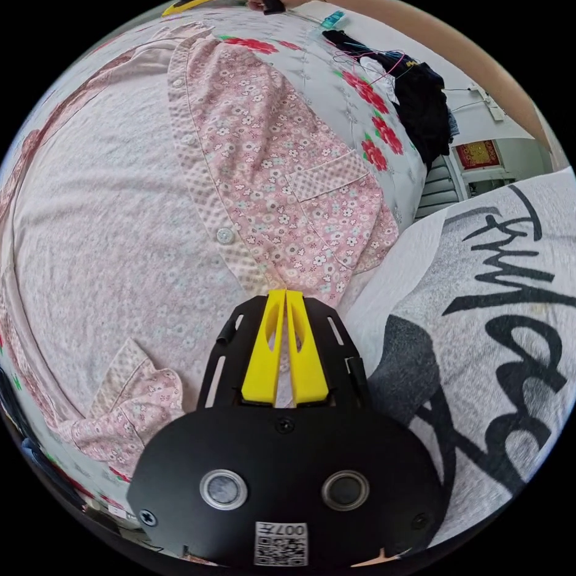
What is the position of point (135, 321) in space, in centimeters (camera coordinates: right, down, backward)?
(-13.0, 2.7, -11.1)

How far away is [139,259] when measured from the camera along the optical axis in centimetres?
11.0

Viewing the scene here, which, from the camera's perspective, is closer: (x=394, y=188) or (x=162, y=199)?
(x=162, y=199)

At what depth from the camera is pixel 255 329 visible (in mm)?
87

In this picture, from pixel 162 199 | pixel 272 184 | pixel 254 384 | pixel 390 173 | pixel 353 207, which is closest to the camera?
pixel 254 384

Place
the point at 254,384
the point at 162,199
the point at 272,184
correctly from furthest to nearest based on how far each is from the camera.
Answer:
the point at 272,184 > the point at 162,199 > the point at 254,384

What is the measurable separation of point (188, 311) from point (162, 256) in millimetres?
52

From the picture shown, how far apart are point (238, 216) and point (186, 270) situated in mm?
65

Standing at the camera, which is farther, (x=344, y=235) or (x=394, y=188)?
(x=394, y=188)

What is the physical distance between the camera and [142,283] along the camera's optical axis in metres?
0.113

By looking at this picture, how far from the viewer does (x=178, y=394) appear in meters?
0.118

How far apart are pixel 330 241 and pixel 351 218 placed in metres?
0.048

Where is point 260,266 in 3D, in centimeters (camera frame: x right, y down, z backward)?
(-2.5, -1.9, -15.3)

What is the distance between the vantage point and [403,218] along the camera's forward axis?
27.3cm

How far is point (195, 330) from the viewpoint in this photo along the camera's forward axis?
0.448 ft

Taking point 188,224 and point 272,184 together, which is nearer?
point 188,224

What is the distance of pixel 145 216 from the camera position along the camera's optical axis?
4.18 inches

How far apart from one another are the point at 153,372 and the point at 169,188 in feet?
0.513

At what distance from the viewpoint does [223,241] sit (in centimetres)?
13.8

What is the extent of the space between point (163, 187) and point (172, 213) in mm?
27

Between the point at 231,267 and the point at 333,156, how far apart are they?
0.191 m

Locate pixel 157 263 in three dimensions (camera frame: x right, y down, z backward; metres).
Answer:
(-0.106, -0.021, -0.118)

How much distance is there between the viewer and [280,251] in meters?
0.162
